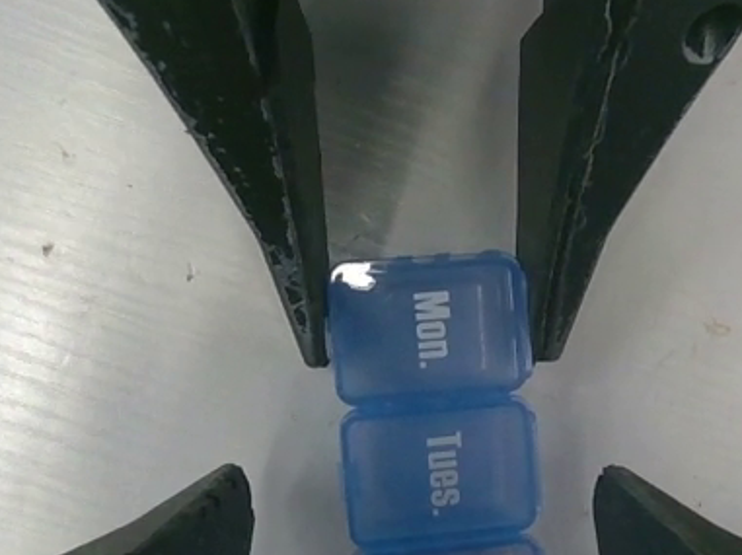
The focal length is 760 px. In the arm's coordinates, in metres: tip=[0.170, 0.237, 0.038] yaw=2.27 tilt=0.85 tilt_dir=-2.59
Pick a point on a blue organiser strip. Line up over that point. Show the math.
Blue organiser strip: pixel (431, 330)
Going straight down, the gripper lands at: (423, 482)
Gap right in the image ≈ 0.002 m
Gap up in the image ≈ 0.030 m
Image right, in the arm's axes = (cos(yaw), sin(yaw)) = (cos(2.27), sin(2.27)) = (-0.644, 0.765)
Image up, in the arm's axes = (-sin(yaw), cos(yaw)) = (-0.765, -0.644)
Move = gap right * image right + gap up * image up = 0.002 * (-0.644, 0.765) + 0.030 * (-0.765, -0.644) = (-0.024, -0.018) m
Goal = tip + move = (0.170, 0.237) + (-0.024, -0.018) = (0.146, 0.219) m
Distance to move = sqrt((-0.024)^2 + (-0.018)^2) = 0.030 m
Lined up to begin with (within 0.02 m)? 0.030 >= 0.02, so no
